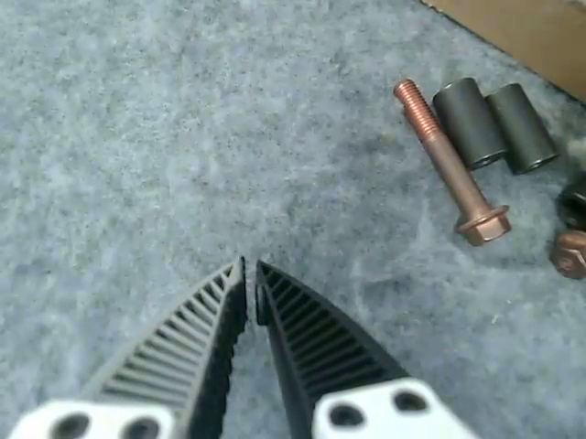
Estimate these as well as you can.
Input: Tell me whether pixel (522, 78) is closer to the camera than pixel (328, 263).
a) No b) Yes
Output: a)
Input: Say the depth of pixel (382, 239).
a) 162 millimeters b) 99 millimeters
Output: a)
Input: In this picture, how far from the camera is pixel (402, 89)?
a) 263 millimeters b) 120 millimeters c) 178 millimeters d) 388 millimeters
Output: c)
